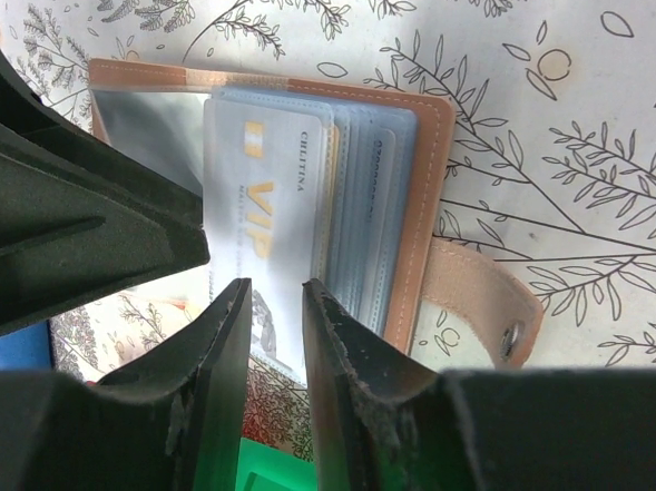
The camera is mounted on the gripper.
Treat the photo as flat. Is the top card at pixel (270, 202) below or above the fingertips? above
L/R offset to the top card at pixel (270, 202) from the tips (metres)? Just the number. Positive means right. -0.002
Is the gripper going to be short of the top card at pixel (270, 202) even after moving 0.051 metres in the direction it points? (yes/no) no
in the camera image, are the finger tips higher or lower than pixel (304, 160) lower
